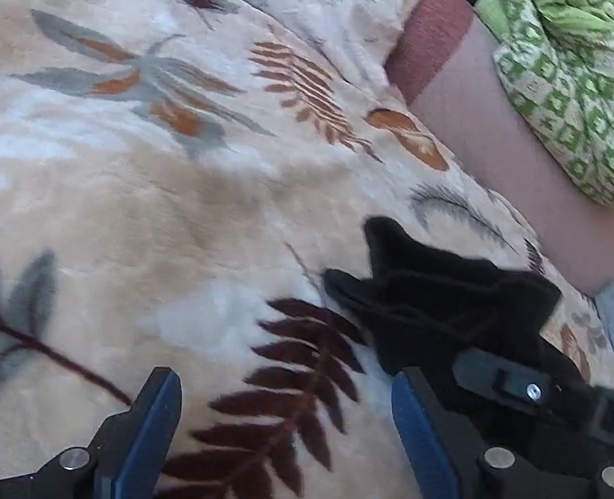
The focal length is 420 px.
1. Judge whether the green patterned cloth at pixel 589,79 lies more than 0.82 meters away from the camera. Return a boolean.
false
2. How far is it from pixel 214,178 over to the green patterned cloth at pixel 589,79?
about 0.635 meters
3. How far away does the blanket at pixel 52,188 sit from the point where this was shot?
about 0.129 meters
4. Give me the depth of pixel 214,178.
about 0.189 meters
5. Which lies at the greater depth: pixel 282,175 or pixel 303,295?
pixel 282,175
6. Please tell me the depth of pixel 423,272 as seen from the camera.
about 0.182 meters
